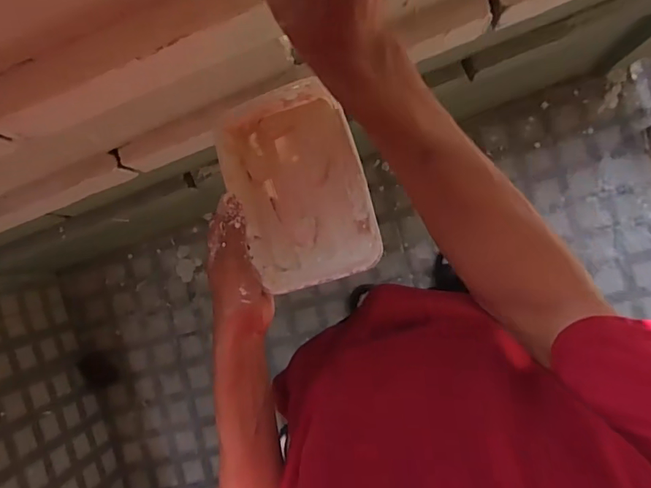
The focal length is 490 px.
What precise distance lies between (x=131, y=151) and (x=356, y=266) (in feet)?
1.802

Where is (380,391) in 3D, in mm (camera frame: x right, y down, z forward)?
(42, 115, 383)

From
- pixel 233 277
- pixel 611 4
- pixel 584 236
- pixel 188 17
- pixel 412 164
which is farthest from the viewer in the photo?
pixel 584 236

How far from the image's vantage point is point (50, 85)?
52.9 centimetres

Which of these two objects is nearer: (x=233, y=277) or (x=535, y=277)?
(x=535, y=277)

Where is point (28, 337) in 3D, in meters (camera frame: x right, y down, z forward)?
(-0.849, 0.268, 1.360)

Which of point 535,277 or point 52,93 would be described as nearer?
point 535,277

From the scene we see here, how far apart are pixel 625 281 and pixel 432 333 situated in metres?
1.251

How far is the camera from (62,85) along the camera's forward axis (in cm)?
53.4

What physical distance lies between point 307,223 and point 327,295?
3.604 feet

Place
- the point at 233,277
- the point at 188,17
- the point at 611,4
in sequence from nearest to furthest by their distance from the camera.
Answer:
the point at 233,277 < the point at 188,17 < the point at 611,4

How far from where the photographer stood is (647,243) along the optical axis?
144.1cm

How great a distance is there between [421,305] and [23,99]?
0.494m

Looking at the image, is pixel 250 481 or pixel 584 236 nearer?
pixel 250 481

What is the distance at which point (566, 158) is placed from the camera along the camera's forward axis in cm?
146.8

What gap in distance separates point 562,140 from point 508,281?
1294mm

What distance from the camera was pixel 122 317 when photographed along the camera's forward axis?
5.194 feet

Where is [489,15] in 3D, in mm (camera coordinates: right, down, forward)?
(234, -327, 715)

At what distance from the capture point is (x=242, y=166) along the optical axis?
451 mm

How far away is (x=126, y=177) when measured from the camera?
2.694 feet

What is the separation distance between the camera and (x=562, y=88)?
4.692ft

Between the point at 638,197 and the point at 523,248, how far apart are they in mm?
1337

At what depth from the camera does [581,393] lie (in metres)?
0.301
